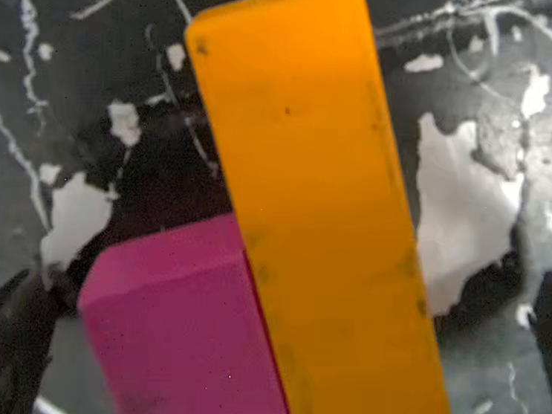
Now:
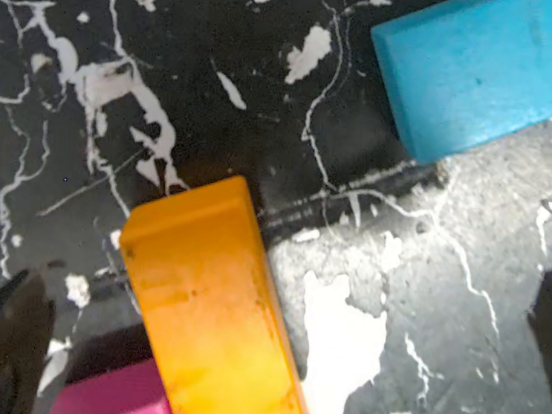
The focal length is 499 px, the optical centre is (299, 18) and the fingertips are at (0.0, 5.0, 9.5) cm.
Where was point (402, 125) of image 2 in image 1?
out of view
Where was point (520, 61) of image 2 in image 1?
out of view
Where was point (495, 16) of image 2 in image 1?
out of view
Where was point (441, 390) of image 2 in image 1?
out of view
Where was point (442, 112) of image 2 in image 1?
out of view
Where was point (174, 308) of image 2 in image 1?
[261, 130]
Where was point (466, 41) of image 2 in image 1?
out of view
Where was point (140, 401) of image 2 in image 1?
[210, 261]
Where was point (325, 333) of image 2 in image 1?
[442, 195]
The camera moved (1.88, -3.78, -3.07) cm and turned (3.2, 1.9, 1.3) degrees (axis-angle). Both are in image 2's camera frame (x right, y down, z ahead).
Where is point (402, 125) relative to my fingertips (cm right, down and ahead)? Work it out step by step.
In image 1: out of view, so can't triangulate
Estimated depth ≈ 11.5 cm
Right of the camera ≈ 2.4 cm
Down from the camera ≈ 2.3 cm
From the fingertips = (right, down, depth) - fingertips = (2.4, 2.3, 11.5) - (0.0, 5.0, 9.5) = (2.4, -2.7, 2.0) cm
If I closed now, would that point be between the fingertips? no
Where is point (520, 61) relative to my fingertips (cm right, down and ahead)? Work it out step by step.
In image 1: out of view, so can't triangulate
Estimated depth ≈ 10.9 cm
Right of the camera = (x - centre x) * depth / focal length = (520 - 299) * 10.9 / 499 = 4.8 cm
Down from the camera = (y - centre y) * depth / focal length = (61 - 18) * 10.9 / 499 = 0.9 cm
From the fingertips = (right, down, depth) - fingertips = (4.8, 0.9, 10.9) - (0.0, 5.0, 9.5) = (4.8, -4.1, 1.4) cm
If I closed now, would that point be between the fingertips? no
